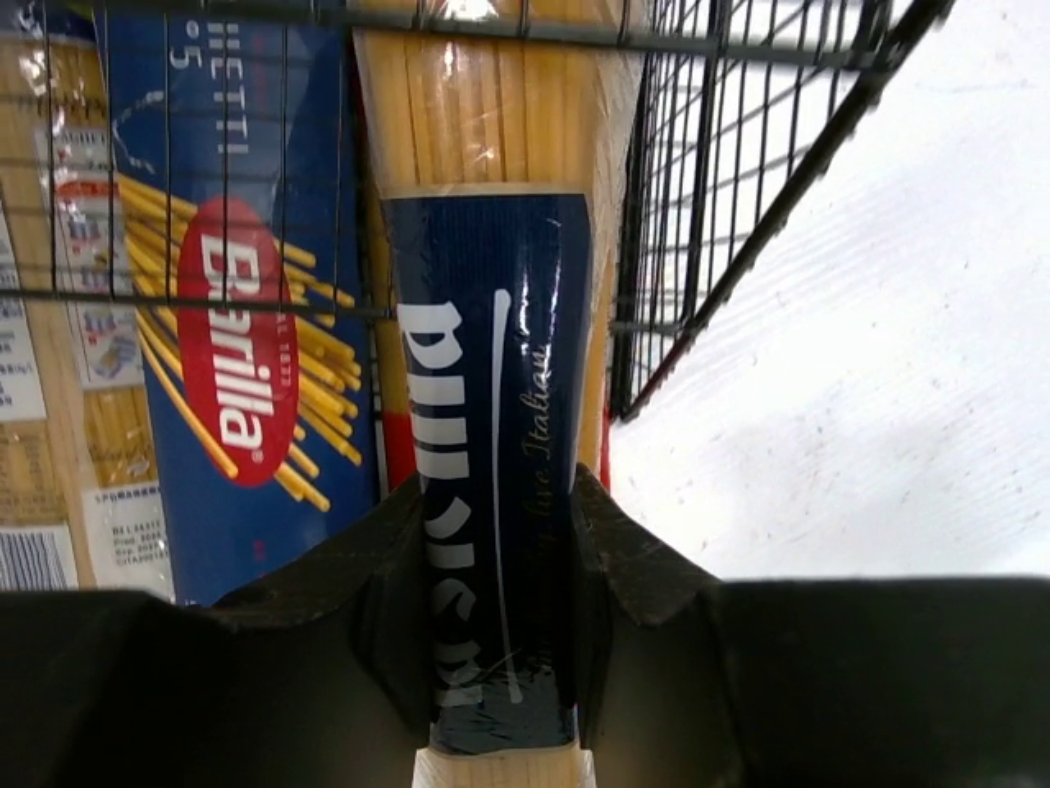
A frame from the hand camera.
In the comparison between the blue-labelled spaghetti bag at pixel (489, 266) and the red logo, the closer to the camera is the blue-labelled spaghetti bag.
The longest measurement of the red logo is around 8cm.
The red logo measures 3cm across.
